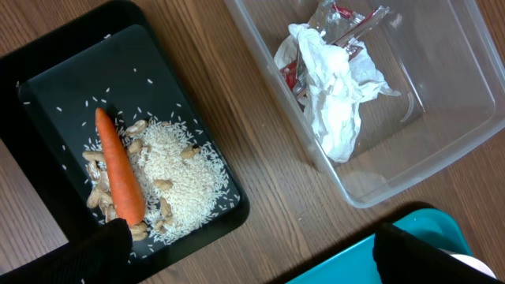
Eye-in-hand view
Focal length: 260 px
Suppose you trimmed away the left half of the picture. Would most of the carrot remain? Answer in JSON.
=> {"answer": "no"}
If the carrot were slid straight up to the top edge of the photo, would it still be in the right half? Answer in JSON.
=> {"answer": "no"}
